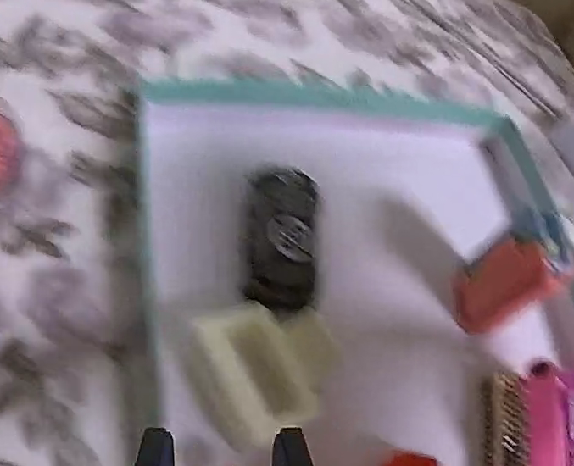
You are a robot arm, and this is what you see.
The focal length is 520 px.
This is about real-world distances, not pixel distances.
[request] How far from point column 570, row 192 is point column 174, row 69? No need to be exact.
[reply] approx. 11 in
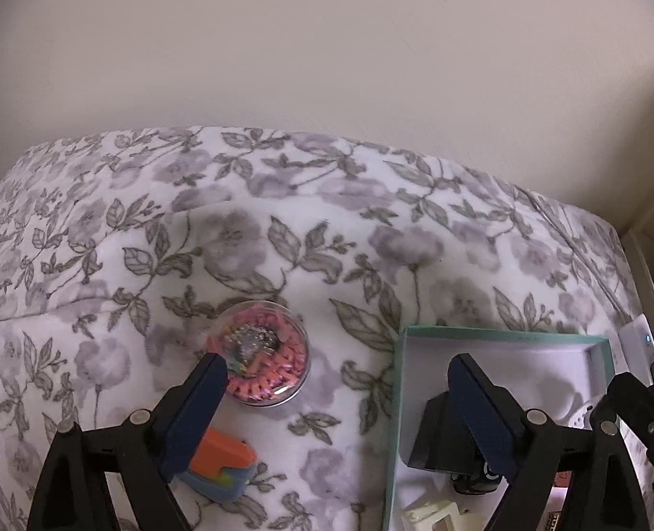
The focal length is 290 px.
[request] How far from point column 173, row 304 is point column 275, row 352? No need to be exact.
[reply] approx. 4 in
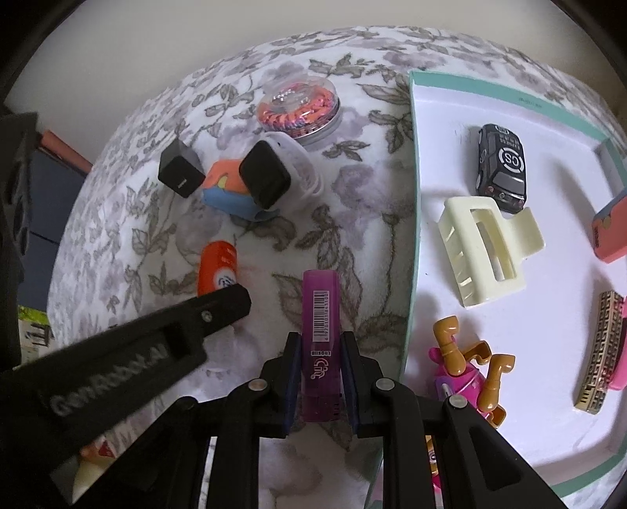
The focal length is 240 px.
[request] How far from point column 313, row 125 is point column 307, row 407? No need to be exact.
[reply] approx. 7 in
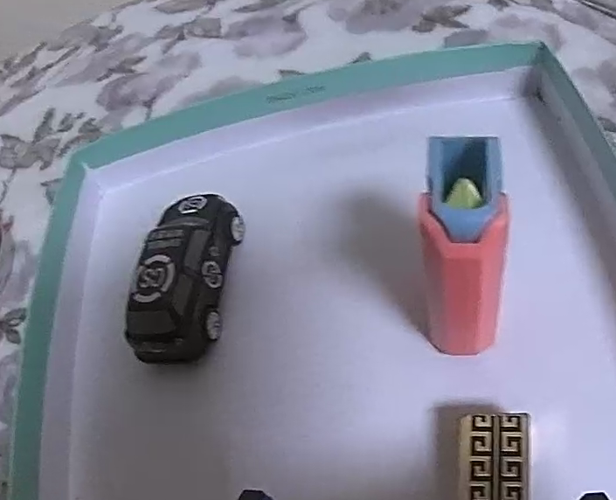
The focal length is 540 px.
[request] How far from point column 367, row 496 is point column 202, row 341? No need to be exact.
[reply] approx. 3 in
